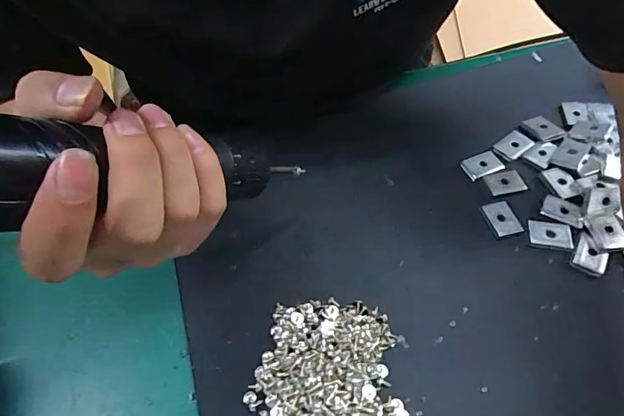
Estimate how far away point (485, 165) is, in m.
0.350
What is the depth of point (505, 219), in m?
0.320
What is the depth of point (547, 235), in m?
0.308
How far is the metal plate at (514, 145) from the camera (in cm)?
36.2
